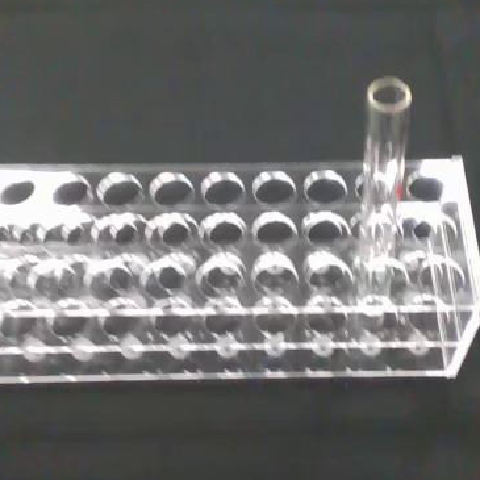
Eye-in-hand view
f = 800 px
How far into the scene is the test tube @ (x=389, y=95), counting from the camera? about 30.1 cm
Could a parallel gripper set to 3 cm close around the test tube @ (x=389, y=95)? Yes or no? yes
